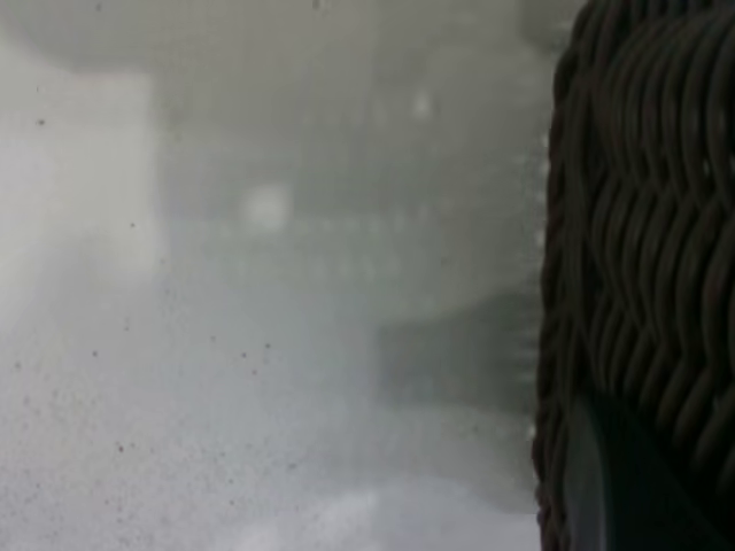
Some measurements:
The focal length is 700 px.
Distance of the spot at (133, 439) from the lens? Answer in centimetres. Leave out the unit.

15.9

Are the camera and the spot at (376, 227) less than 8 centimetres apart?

No.

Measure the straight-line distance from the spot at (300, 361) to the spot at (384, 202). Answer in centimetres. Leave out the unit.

4.2

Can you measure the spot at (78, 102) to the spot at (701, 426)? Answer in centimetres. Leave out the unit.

12.5

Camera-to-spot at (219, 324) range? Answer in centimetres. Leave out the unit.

15.7

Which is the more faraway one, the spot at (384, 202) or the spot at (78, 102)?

spot at (384, 202)

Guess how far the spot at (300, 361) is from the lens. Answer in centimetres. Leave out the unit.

16.5

